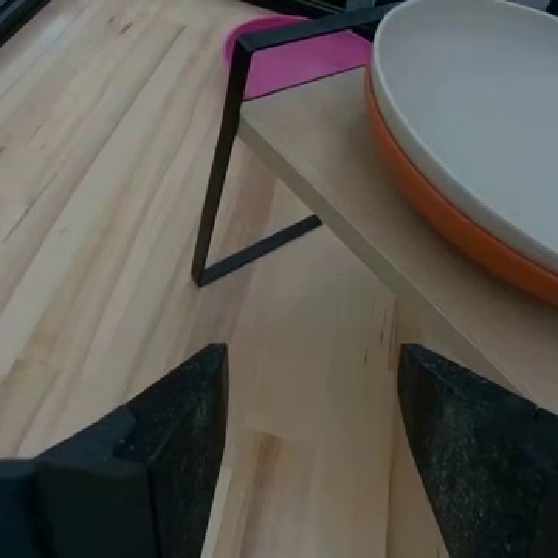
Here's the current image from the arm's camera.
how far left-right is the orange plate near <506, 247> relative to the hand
70 millimeters to the right.

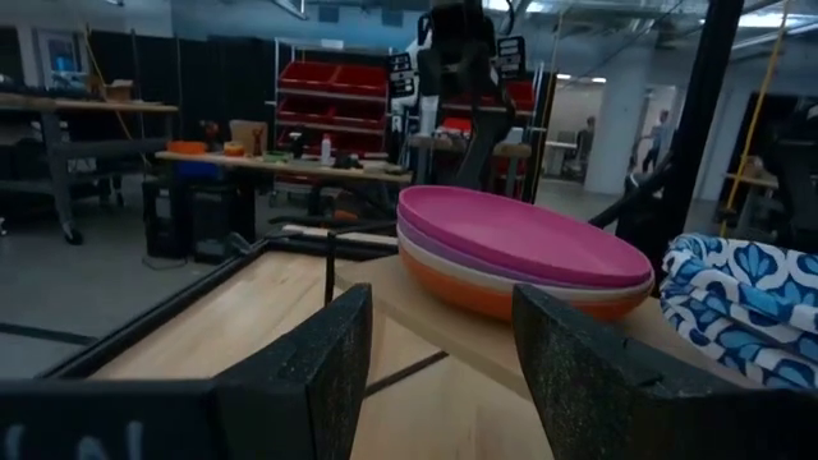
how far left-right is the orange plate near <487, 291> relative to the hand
36 millimeters to the right.

